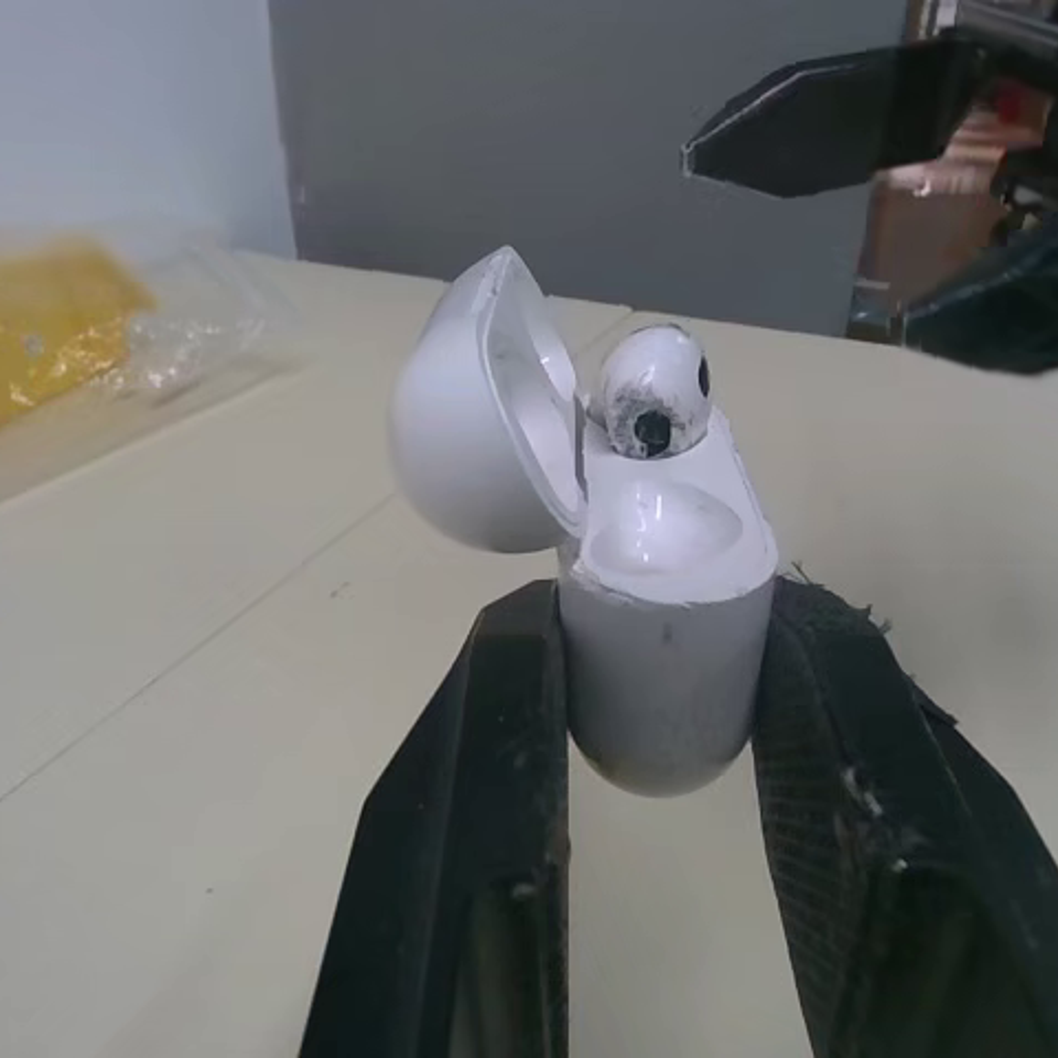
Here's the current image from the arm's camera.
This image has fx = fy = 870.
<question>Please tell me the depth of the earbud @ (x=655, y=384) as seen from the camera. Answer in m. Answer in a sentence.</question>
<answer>The earbud @ (x=655, y=384) appears at a camera distance of 0.083 metres.</answer>
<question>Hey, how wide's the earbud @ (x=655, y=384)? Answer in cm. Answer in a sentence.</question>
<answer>Side to side, the width of the earbud @ (x=655, y=384) is about 1.1 centimetres.</answer>
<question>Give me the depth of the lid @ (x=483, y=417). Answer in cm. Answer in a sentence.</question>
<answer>The lid @ (x=483, y=417) appears at a camera distance of 7.3 centimetres.</answer>
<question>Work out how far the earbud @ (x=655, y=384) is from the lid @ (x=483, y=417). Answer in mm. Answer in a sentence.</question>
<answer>The vector from the earbud @ (x=655, y=384) to the lid @ (x=483, y=417) has a length of 19 millimetres.</answer>
